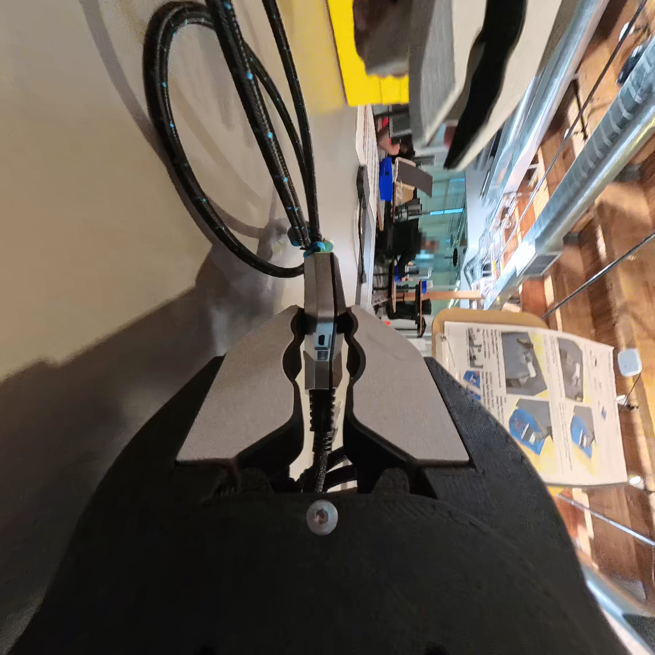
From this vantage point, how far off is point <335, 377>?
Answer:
0.14 m.
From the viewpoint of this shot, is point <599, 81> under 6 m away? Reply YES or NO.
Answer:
YES.
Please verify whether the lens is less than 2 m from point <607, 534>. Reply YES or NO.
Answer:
NO.
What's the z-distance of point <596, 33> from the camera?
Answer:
3.67 m.
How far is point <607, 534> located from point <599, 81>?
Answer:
5.24 m.
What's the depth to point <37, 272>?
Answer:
0.07 m.
